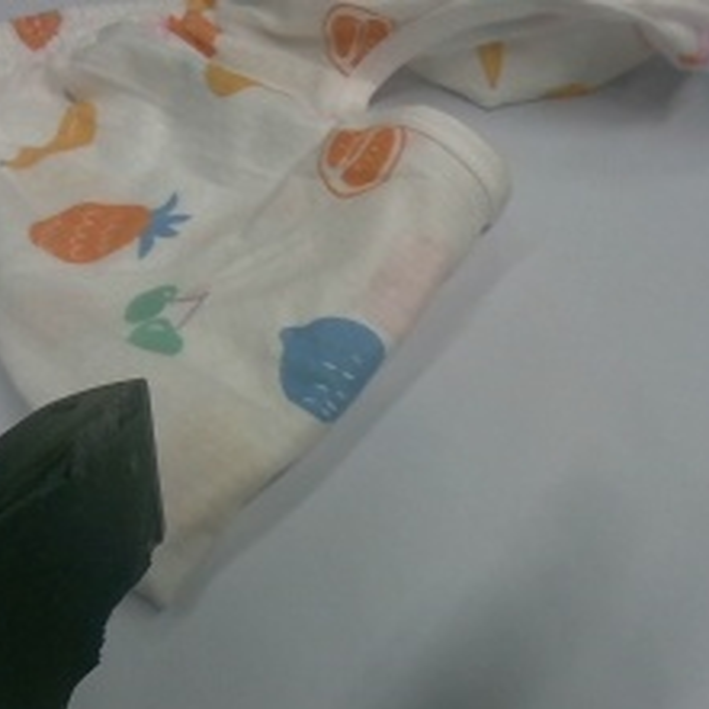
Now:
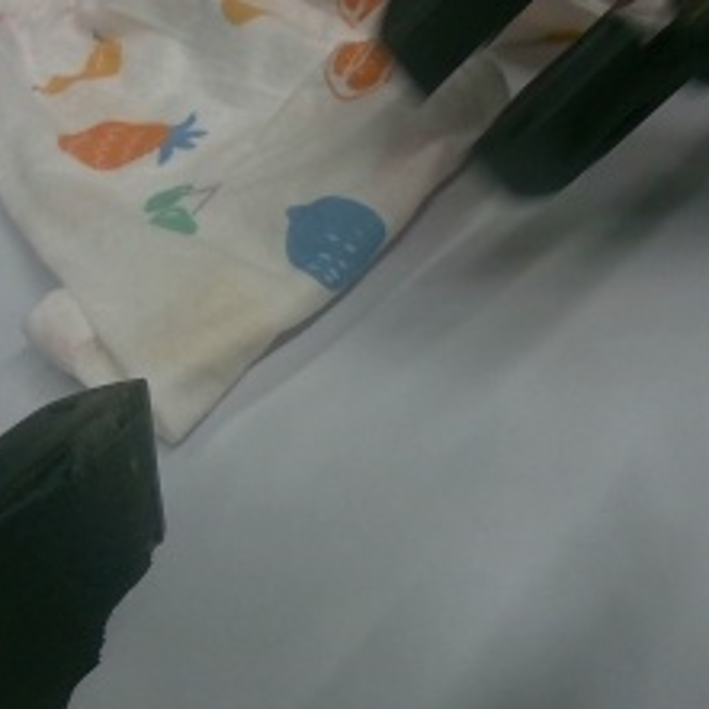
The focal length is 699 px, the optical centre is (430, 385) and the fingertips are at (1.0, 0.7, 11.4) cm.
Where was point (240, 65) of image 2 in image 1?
[225, 140]
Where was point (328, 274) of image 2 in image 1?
[325, 407]
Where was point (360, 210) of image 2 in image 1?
[358, 331]
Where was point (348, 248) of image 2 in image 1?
[345, 376]
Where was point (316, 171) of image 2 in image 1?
[309, 281]
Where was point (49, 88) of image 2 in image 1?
[18, 162]
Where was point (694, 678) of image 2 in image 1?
out of view
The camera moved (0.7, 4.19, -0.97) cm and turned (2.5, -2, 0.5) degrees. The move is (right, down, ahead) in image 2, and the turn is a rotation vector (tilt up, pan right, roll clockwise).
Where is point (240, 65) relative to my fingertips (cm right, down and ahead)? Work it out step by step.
Match in image 1: (225, 140)
Lens distortion: small
Without the rotation = (225, 140) rotated by (-2.5, 2, -0.5) degrees = (252, 178)
Disparity in y = 178 - 65 = 113 px
Pixels from centre = 178 - 385 = -207 px
Depth = (focal length * move down - pixels from centre * move ahead) / disparity = (699 * 4.19 - (-207) * (-0.97)) / 113 = (2928.81 - 200.79) / 113 = 2728.02 / 113 = 24.1 cm
Right of the camera = (x - centre x) * depth / focal length = (240 - 430) * 24.1 / 699 = -6.6 cm
Down from the camera = (y - centre y) * depth / focal length = (65 - 385) * 24.1 / 699 = -11.0 cm
From the fingertips = (right, down, depth) - fingertips = (-6.6, -11.0, 24.1) - (1.0, 0.7, 11.4) = (-7.6, -11.7, 12.7) cm
Between the fingers? no
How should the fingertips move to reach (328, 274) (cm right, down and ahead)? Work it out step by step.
Match in image 1: (325, 407)
Lens distortion: small
Without the rotation = (325, 407) rotated by (-2.5, 2, -0.5) degrees = (350, 438)
Disparity in y = 438 - 274 = 164 px
Pixels from centre = 438 - 385 = 53 px
Depth = (focal length * move down - pixels from centre * move ahead) / disparity = (699 * 4.19 - 53 * (-0.97)) / 164 = (2928.81 - (-51.41)) / 164 = 2980.22 / 164 = 18.2 cm
Right of the camera = (x - centre x) * depth / focal length = (328 - 430) * 18.2 / 699 = -2.7 cm
Down from the camera = (y - centre y) * depth / focal length = (274 - 385) * 18.2 / 699 = -2.9 cm
From the fingertips = (right, down, depth) - fingertips = (-2.7, -2.9, 18.2) - (1.0, 0.7, 11.4) = (-3.7, -3.6, 6.8) cm
Between the fingers? no
